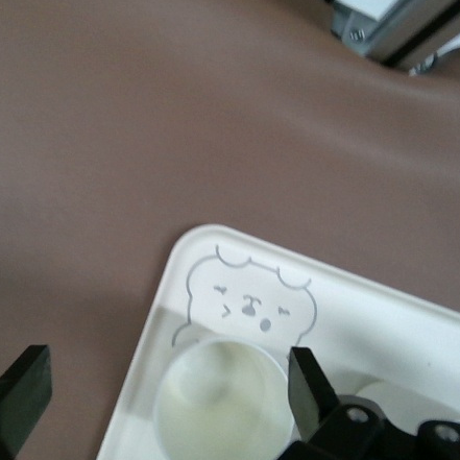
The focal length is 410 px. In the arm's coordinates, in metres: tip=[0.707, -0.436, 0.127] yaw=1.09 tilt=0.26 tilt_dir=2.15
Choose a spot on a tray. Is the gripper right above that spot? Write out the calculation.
Tray: at (383, 341)
Where the gripper would land: (158, 328)
Gap right in the picture ≈ 0.171 m
Gap up in the picture ≈ -0.017 m
Picture right, in the arm's axes = (cos(yaw), sin(yaw)) = (cos(1.09), sin(1.09)) = (0.462, 0.887)
Picture up, in the arm's axes = (-sin(yaw), cos(yaw)) = (-0.887, 0.462)
Move = gap right · picture right + gap up · picture up = 0.171 · (0.462, 0.887) + (-0.017) · (-0.887, 0.462) = (0.094, 0.144) m
Goal = tip + move = (0.707, -0.436) + (0.094, 0.144) = (0.801, -0.292) m
Distance to move = √(0.094² + 0.144²) = 0.172 m
Lined up (within 0.02 m)? 0.172 ≥ 0.02, so no
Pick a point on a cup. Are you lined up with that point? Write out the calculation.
Cup: at (223, 410)
Where the gripper would land: (158, 328)
Gap right in the picture ≈ 0.045 m
Gap up in the picture ≈ -0.059 m
Picture right, in the arm's axes = (cos(yaw), sin(yaw)) = (cos(1.09), sin(1.09)) = (0.462, 0.887)
Picture up, in the arm's axes = (-sin(yaw), cos(yaw)) = (-0.887, 0.462)
Move = gap right · picture right + gap up · picture up = 0.045 · (0.462, 0.887) + (-0.059) · (-0.887, 0.462) = (0.073, 0.013) m
Goal = tip + move = (0.707, -0.436) + (0.073, 0.013) = (0.780, -0.423) m
Distance to move = √(0.073² + 0.013²) = 0.074 m
Lined up (within 0.02 m)? 0.074 ≥ 0.02, so no
